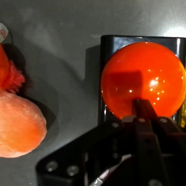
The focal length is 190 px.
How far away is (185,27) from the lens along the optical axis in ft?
0.87

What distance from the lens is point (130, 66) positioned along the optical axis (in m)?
0.17

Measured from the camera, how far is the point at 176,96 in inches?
6.79

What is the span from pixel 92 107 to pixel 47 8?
16.2 cm

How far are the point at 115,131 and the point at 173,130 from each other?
0.114 feet

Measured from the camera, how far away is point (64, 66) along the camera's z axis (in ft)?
0.97

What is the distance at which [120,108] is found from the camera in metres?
0.18

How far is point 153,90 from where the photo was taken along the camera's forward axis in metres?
0.17

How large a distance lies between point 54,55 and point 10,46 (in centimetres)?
6.8

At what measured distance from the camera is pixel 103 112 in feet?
0.74

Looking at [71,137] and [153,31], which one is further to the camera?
[71,137]

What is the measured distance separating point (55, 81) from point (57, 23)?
0.09 meters

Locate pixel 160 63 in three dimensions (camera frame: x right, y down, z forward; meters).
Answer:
(0.062, -0.027, 0.169)

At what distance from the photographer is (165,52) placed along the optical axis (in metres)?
0.17

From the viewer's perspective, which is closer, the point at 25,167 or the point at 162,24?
the point at 162,24

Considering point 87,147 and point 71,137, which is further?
point 71,137

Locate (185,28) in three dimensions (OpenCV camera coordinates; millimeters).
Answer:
(134, -93, 264)
